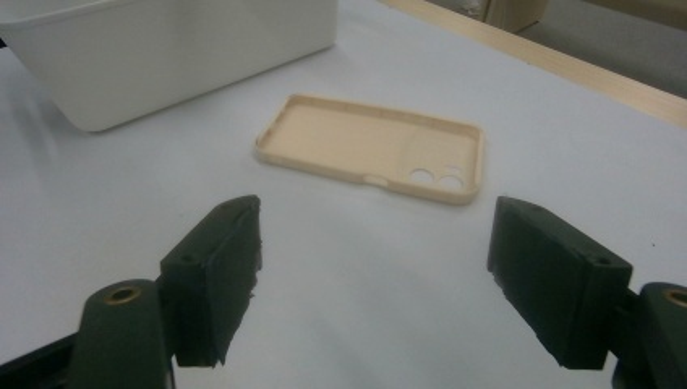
Compared with panning right, does panning the camera left carry less or more chance of the white bin near (x=122, y=57) blocking the middle of the view?
A: less
B: more
B
Which vertical rule-of-thirds line is the white bin near (x=122, y=57) farther from: left or right?
A: right
B: left
A
